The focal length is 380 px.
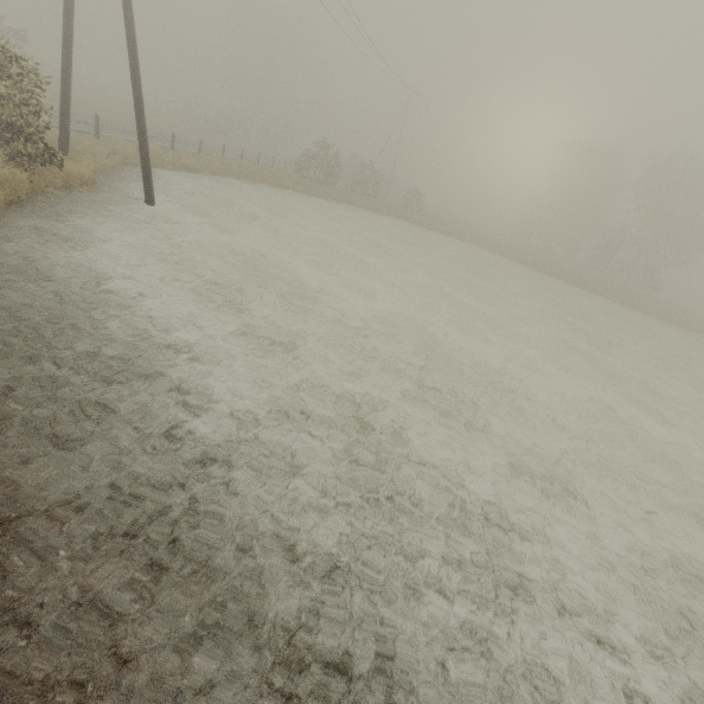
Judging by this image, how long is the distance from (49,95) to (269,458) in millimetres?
33589

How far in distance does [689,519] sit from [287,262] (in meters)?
11.2

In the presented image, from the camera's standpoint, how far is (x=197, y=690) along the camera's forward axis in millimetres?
2536

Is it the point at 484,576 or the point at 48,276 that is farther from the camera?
the point at 48,276

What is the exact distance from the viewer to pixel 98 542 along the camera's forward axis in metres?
3.09

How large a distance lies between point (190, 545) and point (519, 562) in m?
3.72

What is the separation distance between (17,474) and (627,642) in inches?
248

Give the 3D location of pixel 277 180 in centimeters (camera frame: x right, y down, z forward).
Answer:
(-502, -1162, 2549)

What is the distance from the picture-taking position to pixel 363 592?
11.6ft

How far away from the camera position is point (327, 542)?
3.85 m

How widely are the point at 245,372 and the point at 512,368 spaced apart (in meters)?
7.73

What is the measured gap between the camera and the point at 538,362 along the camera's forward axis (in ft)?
39.1

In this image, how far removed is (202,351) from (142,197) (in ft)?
31.1

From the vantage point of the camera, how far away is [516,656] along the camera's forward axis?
140 inches

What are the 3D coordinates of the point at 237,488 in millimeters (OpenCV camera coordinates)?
(-1207, 1440, 4009)

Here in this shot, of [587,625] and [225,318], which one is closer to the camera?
[587,625]

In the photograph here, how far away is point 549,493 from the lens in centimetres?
605

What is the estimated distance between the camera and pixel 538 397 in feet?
30.9

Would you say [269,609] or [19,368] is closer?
[269,609]

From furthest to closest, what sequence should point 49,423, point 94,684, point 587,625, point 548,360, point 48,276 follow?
point 548,360 > point 48,276 > point 587,625 > point 49,423 > point 94,684

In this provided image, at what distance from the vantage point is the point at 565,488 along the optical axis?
6.33 meters

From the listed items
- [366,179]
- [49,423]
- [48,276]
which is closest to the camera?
[49,423]
